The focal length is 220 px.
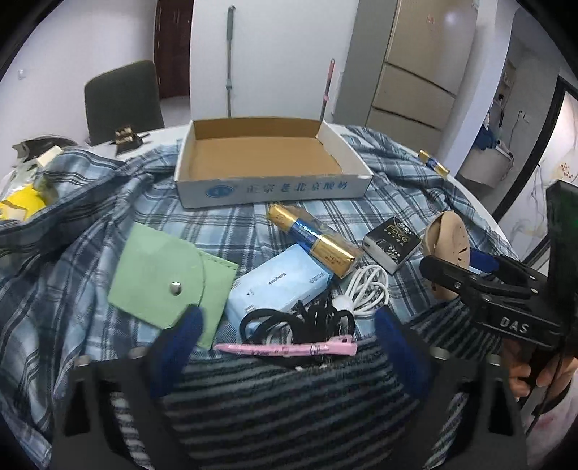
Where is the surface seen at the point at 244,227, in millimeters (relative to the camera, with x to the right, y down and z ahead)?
(-46, -17, 229)

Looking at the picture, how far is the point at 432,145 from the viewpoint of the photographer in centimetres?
102.8

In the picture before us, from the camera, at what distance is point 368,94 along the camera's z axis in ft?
2.888

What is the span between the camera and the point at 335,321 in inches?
5.31

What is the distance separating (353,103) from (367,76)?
212 millimetres

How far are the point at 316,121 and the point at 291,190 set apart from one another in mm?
205

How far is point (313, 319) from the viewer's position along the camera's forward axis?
0.441 ft

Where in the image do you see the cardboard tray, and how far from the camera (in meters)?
(267,159), 0.319 meters

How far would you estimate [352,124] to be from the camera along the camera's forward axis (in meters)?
1.104

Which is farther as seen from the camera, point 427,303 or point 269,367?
point 427,303

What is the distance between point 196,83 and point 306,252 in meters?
1.394

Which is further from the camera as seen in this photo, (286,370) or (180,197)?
(180,197)

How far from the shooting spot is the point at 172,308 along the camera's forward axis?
0.141m

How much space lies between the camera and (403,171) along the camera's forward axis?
1.069ft

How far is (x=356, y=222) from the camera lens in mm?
261

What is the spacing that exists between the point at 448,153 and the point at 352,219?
1514 mm

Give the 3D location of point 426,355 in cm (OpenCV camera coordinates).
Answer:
(5.2, 4.2, 6.4)

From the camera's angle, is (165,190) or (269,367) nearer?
(269,367)
